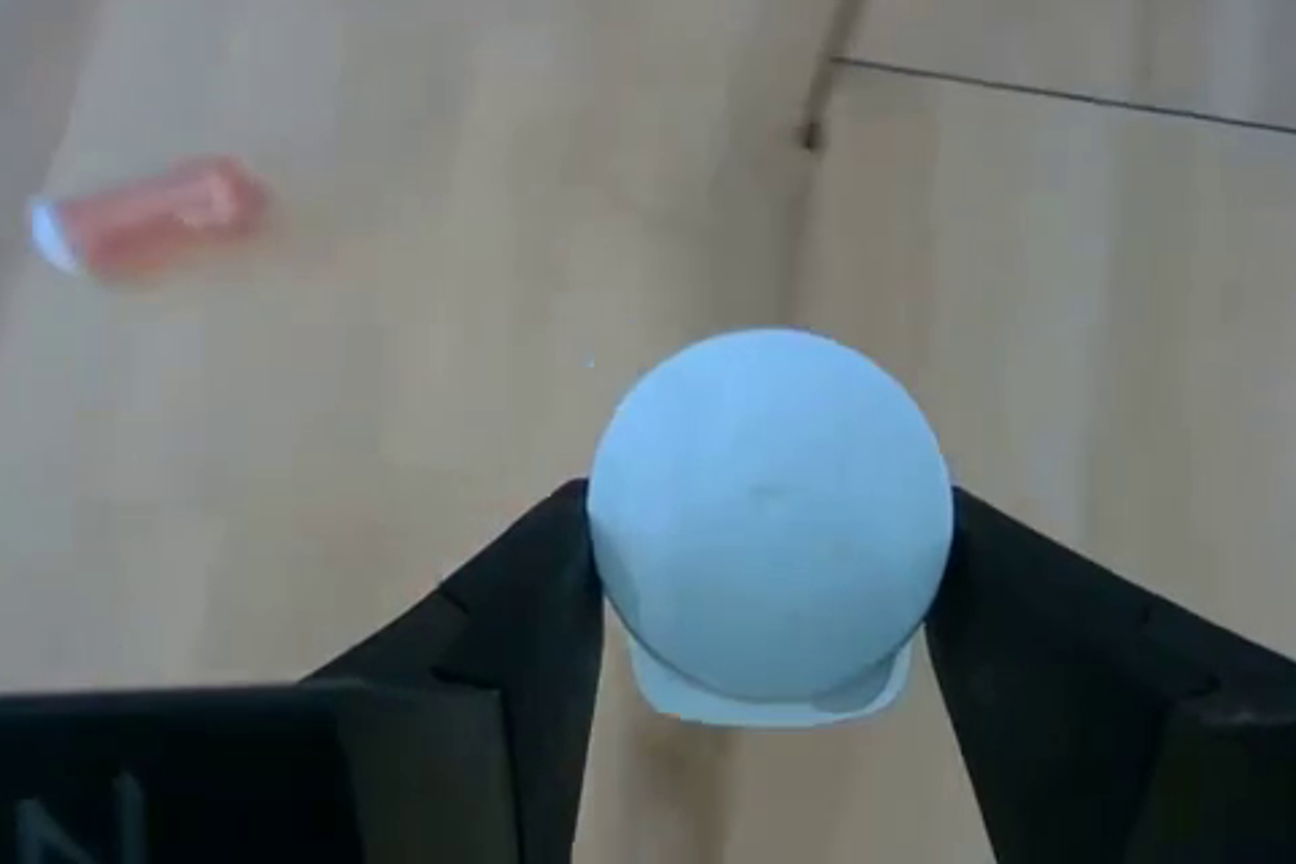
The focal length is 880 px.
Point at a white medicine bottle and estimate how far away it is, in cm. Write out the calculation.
Location: (768, 514)
Endpoints: (772, 330), (772, 727)
Size in the image = 727 − 330 = 397 px
True size ≈ 4.4 cm
Distance from the camera = focal length × true size / size in the image = 880 × 4.4 / 397 = 9.8 cm
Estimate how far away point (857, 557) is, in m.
0.090
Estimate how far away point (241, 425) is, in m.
0.294
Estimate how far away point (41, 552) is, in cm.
28.6
